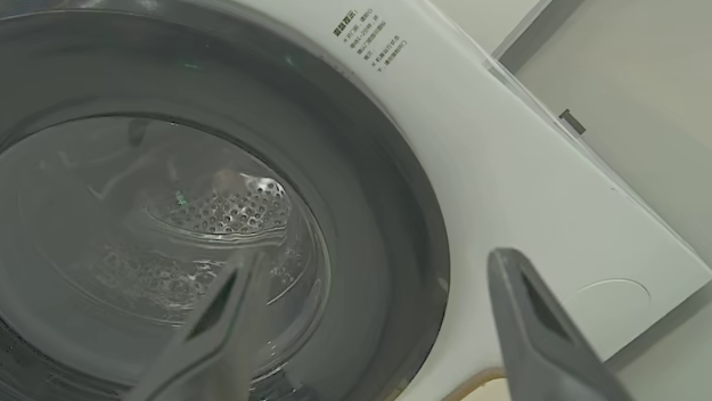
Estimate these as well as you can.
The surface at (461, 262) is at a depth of 47.7 centimetres.
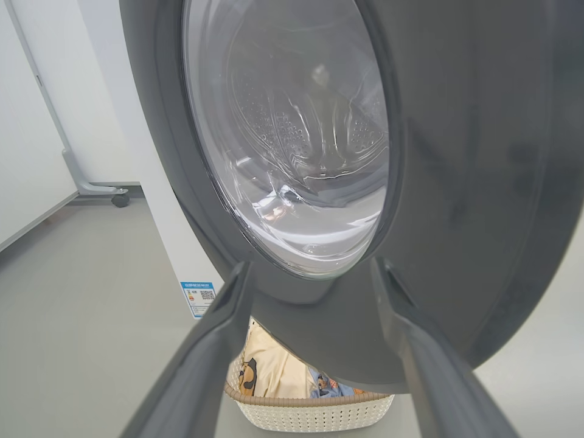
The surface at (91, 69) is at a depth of 99.7 centimetres.
